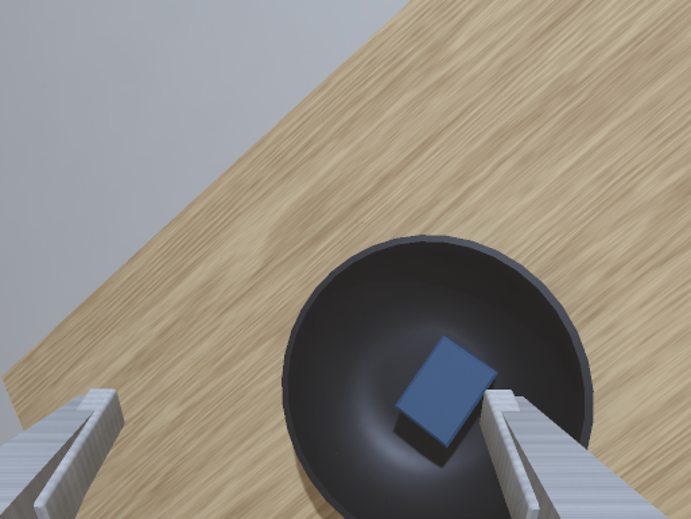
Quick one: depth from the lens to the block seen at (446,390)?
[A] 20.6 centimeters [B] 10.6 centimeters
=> [A]
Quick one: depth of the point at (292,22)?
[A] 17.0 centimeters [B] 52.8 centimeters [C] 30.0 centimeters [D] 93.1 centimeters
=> [C]
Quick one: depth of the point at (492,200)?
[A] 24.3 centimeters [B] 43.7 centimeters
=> [A]
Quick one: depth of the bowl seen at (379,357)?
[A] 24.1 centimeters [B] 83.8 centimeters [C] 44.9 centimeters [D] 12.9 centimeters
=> [A]
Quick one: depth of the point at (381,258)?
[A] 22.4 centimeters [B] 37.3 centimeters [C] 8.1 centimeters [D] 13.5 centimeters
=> [A]
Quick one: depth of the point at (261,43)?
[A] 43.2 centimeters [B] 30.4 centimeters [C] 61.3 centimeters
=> [B]
